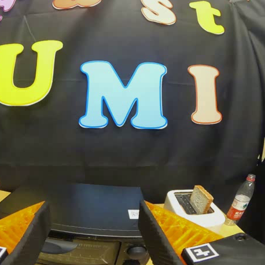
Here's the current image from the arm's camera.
- Is the white pop-up toaster @ 193,208 further away from the camera than the plastic bottle @ 240,201?
= No.
- Between the black toaster oven @ 85,229 and point 129,44, which is at greater depth?
= point 129,44
- What distance is there between the white pop-up toaster @ 193,208 and the plastic bottle @ 240,201, in mm? Digits only.
= 244
- Point 156,161 vs point 26,131: how much deeper into the scene is the first, in mm? Digits only.
= 130
- From the black toaster oven @ 85,229, how far is point 223,67, in mm? Digits only.
= 945
- Would you say point 223,67 or point 227,215 is farther from the camera?
= point 223,67
